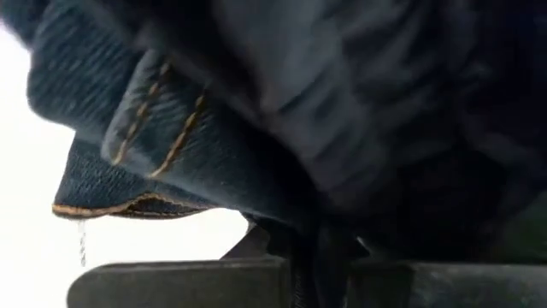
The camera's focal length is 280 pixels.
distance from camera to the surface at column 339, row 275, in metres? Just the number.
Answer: 0.063
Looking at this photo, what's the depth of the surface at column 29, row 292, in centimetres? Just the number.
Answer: 14.8
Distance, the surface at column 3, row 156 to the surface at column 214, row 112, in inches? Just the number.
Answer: 7.4
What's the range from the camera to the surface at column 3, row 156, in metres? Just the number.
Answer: 0.173
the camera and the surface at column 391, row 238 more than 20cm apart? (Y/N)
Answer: N
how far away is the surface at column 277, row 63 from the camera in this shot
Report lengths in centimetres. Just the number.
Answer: 6.3
